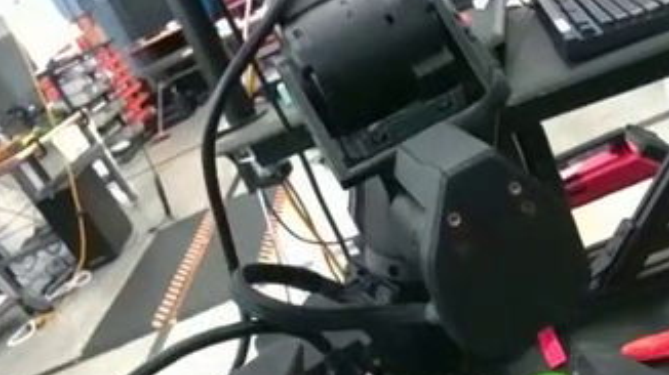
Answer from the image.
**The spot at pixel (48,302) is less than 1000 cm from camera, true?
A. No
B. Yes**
B

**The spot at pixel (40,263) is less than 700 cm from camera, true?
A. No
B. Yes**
B

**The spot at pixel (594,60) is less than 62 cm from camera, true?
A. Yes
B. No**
B

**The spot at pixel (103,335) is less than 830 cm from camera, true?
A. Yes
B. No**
A

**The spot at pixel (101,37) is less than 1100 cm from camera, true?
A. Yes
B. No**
A

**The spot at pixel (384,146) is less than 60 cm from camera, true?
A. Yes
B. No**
A

